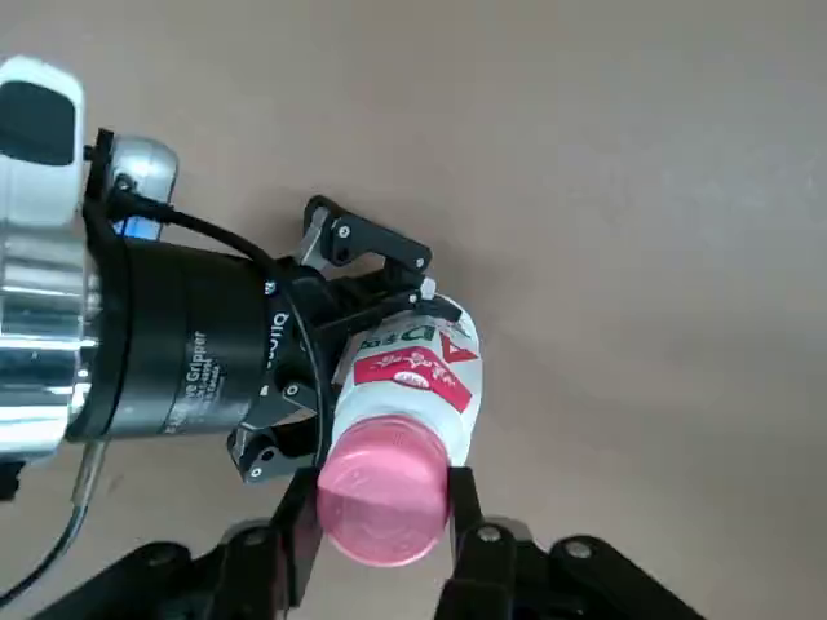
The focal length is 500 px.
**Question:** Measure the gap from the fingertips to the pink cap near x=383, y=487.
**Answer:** 1.9 cm.

